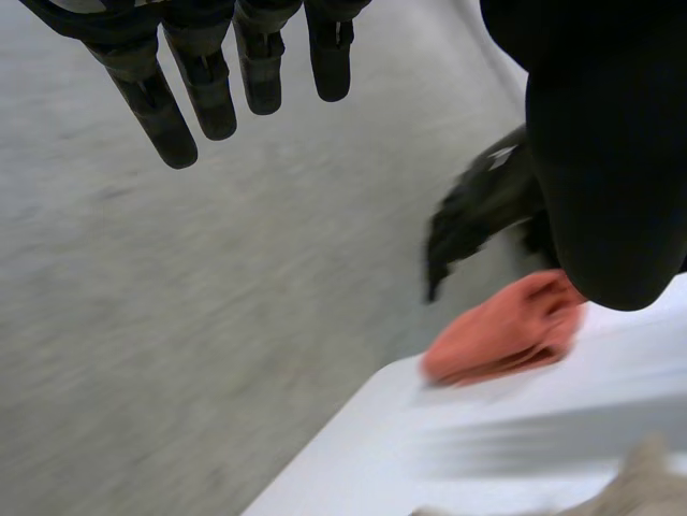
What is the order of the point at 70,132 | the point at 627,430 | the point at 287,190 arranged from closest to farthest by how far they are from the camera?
the point at 627,430
the point at 70,132
the point at 287,190

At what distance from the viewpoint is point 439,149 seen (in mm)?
1481

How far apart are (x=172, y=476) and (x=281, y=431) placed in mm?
197

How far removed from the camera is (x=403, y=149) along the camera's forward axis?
52.52 inches

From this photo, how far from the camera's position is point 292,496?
61.1 centimetres

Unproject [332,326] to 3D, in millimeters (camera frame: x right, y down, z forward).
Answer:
(-27, 141, 918)

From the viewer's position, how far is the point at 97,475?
57.0cm

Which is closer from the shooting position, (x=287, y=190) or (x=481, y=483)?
(x=481, y=483)

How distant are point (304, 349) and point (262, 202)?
0.327 m

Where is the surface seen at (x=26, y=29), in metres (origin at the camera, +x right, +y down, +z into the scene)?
(-0.556, -0.406, 0.732)

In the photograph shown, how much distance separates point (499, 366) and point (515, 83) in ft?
6.043

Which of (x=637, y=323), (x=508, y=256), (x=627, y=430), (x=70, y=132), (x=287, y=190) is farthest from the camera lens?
(x=508, y=256)

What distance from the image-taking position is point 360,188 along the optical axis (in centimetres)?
113.5

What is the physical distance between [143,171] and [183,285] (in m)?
0.227

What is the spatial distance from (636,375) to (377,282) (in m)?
0.655

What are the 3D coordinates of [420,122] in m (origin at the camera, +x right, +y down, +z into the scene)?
(0.262, -0.483, 1.457)

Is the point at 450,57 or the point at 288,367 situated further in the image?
the point at 450,57

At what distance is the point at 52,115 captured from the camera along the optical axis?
27.94 inches

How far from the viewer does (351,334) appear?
0.945 meters

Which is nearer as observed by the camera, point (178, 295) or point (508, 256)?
point (178, 295)

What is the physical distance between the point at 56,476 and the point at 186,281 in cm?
33.5

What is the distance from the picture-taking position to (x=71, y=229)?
0.668 meters

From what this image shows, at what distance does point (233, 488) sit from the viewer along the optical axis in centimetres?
67.0
